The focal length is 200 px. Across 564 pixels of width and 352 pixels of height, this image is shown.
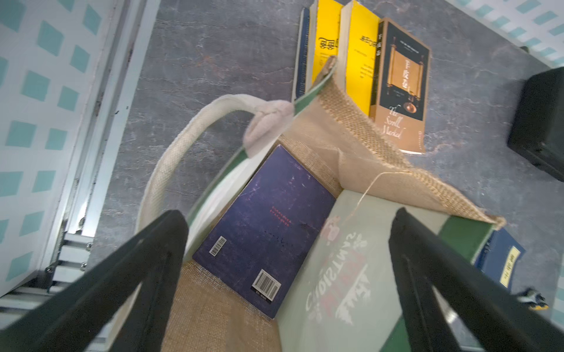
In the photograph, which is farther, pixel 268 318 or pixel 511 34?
pixel 511 34

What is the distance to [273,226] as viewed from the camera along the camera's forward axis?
31.3 cm

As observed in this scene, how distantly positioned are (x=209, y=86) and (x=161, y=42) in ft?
0.346

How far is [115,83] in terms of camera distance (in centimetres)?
30.8

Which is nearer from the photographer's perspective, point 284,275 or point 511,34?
point 284,275

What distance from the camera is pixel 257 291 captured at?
298mm

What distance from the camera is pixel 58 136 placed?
0.267m

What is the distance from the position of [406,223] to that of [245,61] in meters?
0.347

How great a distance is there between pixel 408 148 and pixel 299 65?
23.2 cm

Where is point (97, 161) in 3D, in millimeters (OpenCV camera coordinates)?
(-291, -14, 311)

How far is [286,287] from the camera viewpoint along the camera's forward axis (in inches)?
12.08

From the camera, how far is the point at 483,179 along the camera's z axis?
449 millimetres

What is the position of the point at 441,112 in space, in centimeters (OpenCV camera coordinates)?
(36.0, -12.5, 44.4)

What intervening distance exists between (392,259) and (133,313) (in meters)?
0.108

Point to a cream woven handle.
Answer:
[171, 165]

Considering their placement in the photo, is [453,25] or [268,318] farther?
[453,25]

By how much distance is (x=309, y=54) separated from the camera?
1.090ft

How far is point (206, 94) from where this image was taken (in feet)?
1.073
